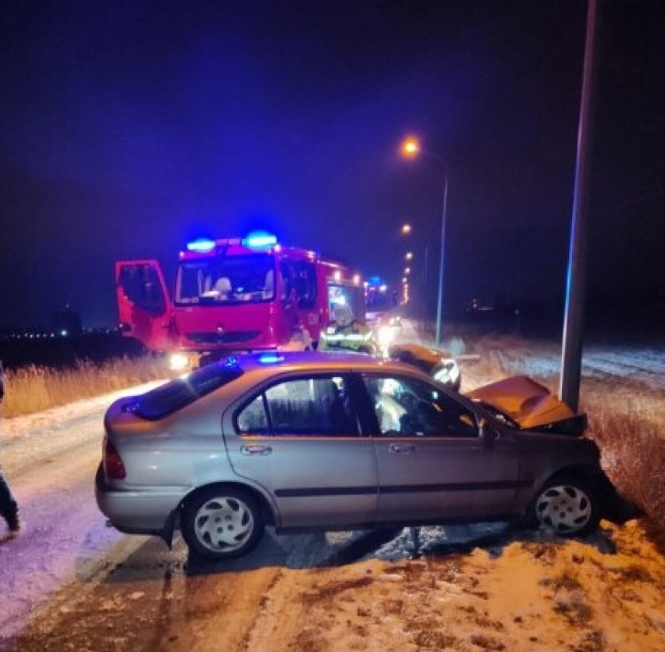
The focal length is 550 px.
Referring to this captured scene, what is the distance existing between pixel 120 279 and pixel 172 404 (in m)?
6.54

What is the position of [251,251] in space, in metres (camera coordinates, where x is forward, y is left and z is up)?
(9.93, 1.47, 1.35)

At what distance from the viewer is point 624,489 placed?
18.0 ft

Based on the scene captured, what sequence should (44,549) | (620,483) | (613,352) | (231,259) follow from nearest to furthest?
(44,549), (620,483), (231,259), (613,352)

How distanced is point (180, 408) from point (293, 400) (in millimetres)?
852

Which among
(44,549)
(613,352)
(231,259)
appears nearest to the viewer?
(44,549)

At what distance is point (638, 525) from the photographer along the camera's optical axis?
468cm

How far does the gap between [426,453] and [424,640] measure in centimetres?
137

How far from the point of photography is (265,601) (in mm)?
3566

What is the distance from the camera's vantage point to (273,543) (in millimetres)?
4453

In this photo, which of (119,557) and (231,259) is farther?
(231,259)

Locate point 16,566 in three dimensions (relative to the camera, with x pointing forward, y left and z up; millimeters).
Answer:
(4004, 2317, -1764)

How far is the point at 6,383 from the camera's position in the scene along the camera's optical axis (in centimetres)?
1091

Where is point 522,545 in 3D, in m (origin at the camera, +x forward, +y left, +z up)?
(4.25, -1.48, -1.71)

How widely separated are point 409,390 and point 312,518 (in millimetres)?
1295

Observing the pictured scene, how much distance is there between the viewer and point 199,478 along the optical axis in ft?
12.9

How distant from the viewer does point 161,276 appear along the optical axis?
9820 millimetres

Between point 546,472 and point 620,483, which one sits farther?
point 620,483

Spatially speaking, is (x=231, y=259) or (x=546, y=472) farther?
(x=231, y=259)

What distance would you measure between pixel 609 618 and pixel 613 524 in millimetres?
1639

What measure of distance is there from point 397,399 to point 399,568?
1382 mm

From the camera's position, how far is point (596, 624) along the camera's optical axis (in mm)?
3227

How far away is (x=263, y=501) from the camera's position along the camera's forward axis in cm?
407
